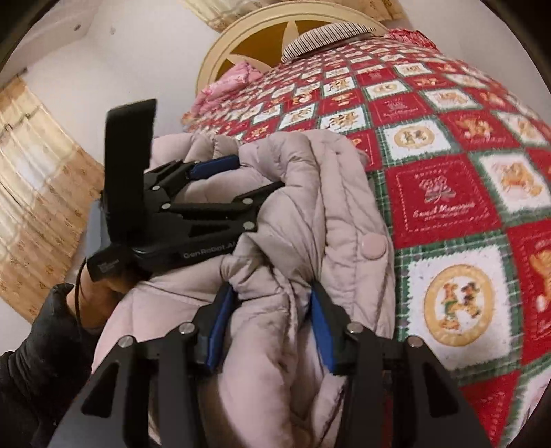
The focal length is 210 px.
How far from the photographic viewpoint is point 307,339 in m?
0.103

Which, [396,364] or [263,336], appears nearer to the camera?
[396,364]

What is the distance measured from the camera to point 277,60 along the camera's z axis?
126.4 cm

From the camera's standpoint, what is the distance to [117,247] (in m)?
0.104

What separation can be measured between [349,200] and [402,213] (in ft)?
0.200

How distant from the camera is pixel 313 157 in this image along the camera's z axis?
150 millimetres

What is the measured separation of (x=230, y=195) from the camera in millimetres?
184

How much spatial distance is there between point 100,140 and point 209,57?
3.987 ft

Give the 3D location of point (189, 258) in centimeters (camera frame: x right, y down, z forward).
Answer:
(-4.9, 1.5, 12.3)

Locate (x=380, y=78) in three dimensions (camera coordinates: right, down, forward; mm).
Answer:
(242, -340, 318)

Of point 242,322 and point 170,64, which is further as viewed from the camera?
point 170,64

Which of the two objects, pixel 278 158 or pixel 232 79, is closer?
pixel 278 158

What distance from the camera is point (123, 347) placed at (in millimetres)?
58

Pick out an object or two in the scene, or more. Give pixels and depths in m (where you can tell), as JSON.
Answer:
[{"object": "black sleeve", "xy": [52, 327]}, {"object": "round snap button", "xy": [374, 245], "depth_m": 0.107}, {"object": "jacket", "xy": [310, 193], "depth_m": 0.130}]

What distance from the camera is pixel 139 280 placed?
127 millimetres

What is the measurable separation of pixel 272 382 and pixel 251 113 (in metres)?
0.669

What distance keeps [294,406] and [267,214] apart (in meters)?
0.113

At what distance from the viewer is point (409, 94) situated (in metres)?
0.235
